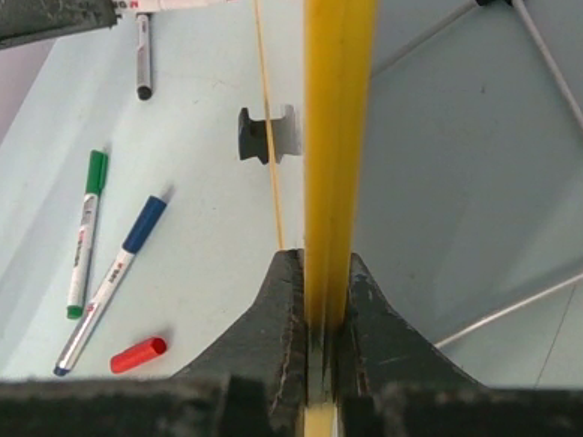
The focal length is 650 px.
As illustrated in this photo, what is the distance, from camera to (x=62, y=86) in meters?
0.670

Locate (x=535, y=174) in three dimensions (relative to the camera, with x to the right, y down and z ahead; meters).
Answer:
(0.099, -0.018, 0.254)

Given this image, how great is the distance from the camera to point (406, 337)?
9.3 centimetres

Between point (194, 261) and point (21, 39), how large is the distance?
0.172 metres

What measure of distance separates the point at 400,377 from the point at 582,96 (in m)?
0.214

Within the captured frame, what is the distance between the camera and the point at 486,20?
0.980 ft

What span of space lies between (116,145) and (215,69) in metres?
0.122

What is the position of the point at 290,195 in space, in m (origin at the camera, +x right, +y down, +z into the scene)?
(0.000, -0.013, 0.357)

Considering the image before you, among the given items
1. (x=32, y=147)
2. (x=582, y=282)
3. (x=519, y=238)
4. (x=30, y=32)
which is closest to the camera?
(x=582, y=282)

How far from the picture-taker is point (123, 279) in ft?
1.487

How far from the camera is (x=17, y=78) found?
0.788 meters

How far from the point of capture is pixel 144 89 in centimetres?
52.0

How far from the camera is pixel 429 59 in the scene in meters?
0.317

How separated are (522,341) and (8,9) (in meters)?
0.243

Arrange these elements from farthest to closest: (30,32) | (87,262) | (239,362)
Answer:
(87,262) > (30,32) > (239,362)

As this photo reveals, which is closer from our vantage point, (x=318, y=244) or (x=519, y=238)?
(x=318, y=244)

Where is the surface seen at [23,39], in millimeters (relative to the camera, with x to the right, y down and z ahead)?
(-112, -75, 272)

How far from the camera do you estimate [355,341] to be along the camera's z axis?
0.299 feet

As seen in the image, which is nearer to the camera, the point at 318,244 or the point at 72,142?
the point at 318,244

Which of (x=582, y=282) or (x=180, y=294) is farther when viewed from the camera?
(x=180, y=294)

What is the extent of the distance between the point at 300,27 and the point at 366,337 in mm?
344

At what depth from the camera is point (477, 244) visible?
0.861 feet

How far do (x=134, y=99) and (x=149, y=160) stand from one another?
8.0 cm
